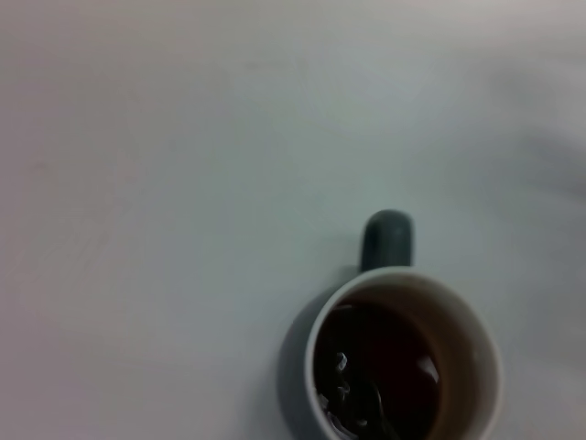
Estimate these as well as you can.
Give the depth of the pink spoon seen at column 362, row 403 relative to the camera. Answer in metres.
0.279 metres

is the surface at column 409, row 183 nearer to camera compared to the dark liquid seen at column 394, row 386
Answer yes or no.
no

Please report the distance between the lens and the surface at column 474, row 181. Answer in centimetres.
34.3 centimetres

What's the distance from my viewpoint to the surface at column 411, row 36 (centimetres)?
37.2 centimetres

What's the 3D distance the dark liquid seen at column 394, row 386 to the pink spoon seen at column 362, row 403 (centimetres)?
1.9 centimetres

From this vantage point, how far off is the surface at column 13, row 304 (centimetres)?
29.9 centimetres

